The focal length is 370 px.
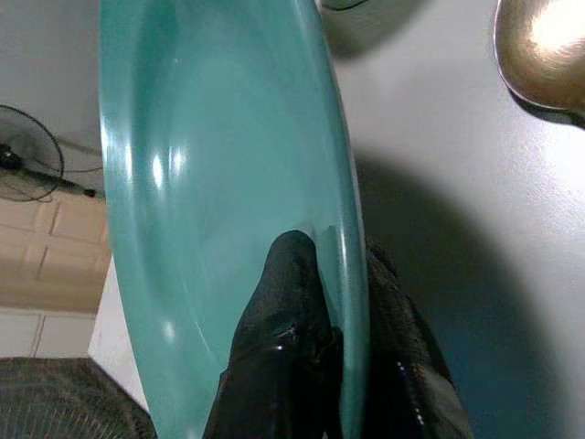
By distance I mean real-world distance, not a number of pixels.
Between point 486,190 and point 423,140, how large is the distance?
4.1cm

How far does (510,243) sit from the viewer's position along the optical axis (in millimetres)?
148

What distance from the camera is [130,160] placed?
21.0cm

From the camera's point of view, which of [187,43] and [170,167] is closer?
[187,43]

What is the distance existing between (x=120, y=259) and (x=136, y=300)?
2.6 cm

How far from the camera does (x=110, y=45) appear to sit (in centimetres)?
17.0

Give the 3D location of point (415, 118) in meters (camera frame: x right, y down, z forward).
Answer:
(0.063, -0.049, 0.190)

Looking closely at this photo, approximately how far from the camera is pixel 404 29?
201mm

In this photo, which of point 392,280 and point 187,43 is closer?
point 392,280

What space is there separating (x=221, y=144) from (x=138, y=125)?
0.081 metres

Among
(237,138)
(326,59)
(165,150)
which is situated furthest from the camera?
(165,150)

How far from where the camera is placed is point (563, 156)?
138 millimetres

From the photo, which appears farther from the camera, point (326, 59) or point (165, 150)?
point (165, 150)

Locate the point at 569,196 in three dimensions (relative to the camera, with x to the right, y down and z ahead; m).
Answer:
(0.102, -0.007, 0.136)

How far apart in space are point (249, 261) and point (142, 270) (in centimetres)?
10.4

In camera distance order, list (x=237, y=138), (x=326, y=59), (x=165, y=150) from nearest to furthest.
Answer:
(x=326, y=59) < (x=237, y=138) < (x=165, y=150)

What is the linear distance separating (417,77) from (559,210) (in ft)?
0.313

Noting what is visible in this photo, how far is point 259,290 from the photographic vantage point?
0.242ft

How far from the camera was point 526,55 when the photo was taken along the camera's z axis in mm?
140

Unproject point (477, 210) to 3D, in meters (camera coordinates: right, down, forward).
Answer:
(0.080, -0.002, 0.160)

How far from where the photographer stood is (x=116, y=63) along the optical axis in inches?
7.04

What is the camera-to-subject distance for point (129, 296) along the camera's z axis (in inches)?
8.35

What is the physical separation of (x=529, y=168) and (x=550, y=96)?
0.028m
